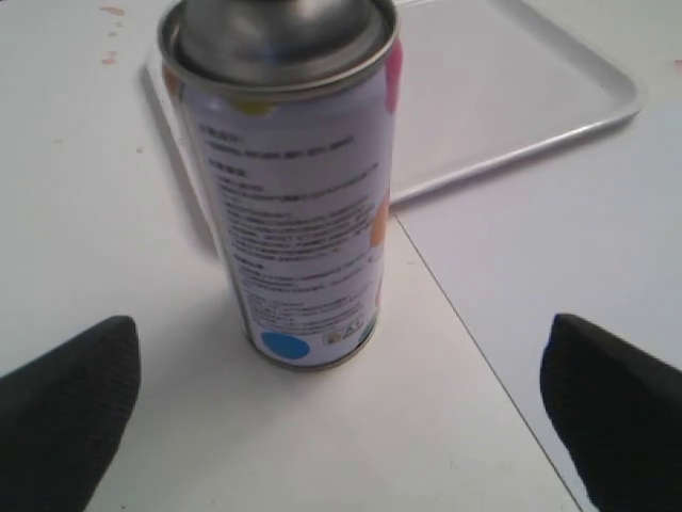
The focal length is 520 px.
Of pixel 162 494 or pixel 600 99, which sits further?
pixel 600 99

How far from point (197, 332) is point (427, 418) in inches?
3.91

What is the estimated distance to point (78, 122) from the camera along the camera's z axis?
1.008 ft

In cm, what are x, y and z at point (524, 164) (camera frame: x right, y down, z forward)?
(9.9, -3.6, 28.3)

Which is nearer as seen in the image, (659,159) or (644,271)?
(644,271)

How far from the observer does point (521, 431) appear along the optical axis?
0.195 m

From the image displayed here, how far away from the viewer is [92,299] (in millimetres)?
231

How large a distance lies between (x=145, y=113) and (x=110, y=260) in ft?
0.353

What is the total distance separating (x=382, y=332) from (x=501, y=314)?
0.171 ft

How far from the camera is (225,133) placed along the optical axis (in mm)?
118

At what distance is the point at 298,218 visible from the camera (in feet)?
0.450

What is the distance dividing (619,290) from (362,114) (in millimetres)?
171

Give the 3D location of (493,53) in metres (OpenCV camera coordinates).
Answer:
(0.101, -0.117, 0.346)

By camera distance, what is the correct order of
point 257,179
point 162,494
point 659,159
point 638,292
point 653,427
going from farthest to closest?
point 659,159, point 638,292, point 162,494, point 257,179, point 653,427

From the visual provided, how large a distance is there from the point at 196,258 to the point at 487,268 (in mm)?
134

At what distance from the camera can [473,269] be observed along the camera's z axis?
9.46 inches

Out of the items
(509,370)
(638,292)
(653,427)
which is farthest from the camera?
(638,292)

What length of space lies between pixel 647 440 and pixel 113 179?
10.44 inches

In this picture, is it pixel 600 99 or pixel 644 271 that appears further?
pixel 600 99

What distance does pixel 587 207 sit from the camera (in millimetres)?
263

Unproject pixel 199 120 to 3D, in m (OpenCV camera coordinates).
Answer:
(-0.032, -0.025, 0.119)

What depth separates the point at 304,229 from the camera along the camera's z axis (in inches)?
5.56

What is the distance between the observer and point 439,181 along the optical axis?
0.267 metres
